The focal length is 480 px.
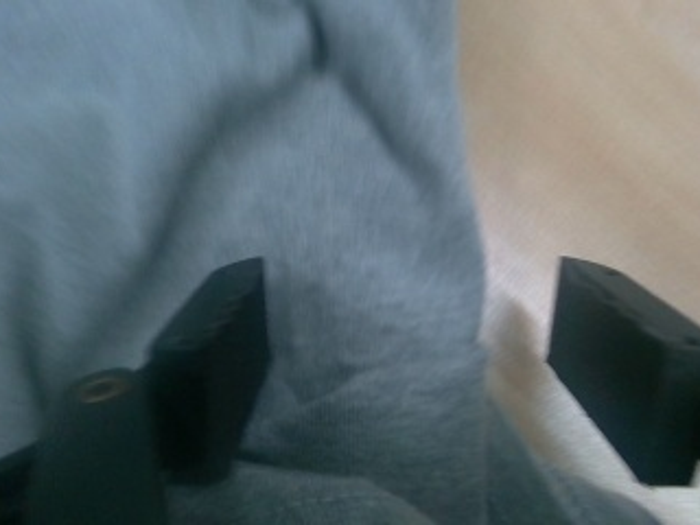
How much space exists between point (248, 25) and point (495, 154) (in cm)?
8.9

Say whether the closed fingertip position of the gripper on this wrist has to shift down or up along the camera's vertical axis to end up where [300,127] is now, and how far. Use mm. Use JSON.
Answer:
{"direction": "up", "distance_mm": 45}

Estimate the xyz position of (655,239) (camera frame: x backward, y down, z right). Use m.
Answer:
(-0.125, -0.006, 0.083)

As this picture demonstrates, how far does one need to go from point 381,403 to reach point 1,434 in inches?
3.49

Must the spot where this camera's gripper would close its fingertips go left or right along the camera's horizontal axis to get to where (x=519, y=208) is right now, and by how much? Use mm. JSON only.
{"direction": "right", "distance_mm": 34}

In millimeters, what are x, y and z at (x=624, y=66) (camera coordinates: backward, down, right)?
(-140, -59, 83)

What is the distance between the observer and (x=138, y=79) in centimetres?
15.5

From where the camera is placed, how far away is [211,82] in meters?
0.147

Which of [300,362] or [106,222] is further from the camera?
[106,222]

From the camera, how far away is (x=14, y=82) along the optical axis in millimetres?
165

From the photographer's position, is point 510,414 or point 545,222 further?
point 545,222

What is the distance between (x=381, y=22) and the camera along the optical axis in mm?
132

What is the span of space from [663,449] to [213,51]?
155mm

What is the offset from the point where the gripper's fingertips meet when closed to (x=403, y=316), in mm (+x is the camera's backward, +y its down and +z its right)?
(5, 6, -1)

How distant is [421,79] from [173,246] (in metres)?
0.080

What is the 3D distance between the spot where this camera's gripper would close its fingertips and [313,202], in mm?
33

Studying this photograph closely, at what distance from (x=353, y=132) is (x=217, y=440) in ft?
0.296

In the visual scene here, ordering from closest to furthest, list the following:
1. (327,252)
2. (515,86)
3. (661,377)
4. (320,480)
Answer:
(661,377)
(320,480)
(327,252)
(515,86)

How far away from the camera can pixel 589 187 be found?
0.131 m

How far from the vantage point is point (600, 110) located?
137 mm

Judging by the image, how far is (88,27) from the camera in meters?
0.166

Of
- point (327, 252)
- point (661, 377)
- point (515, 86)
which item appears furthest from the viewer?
point (515, 86)

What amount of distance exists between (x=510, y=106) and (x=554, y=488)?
0.104 meters

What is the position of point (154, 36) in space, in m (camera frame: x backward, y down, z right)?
(-0.161, -0.076, -0.065)

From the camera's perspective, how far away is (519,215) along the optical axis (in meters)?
0.131

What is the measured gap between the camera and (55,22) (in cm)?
16.8

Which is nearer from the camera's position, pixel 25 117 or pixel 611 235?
pixel 611 235
